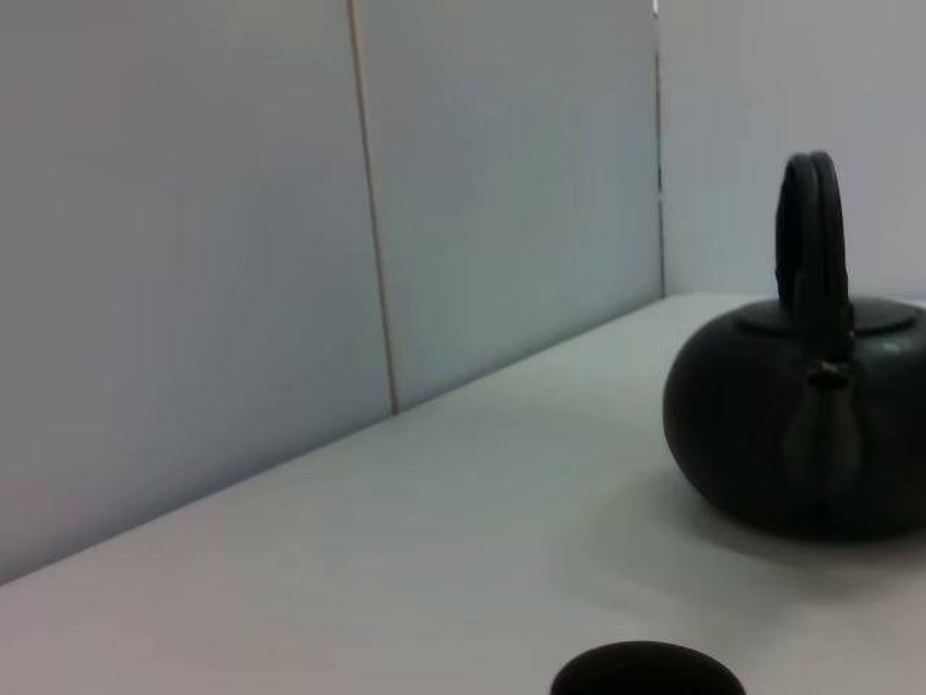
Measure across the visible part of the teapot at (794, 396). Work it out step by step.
Actual span ≈ 15.4 cm
Edges: (794, 155), (794, 535)
Span in pixels = 535 − 155 = 380 px
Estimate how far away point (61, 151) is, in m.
0.409
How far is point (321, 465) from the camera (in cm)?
50.9
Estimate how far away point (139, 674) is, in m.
0.320
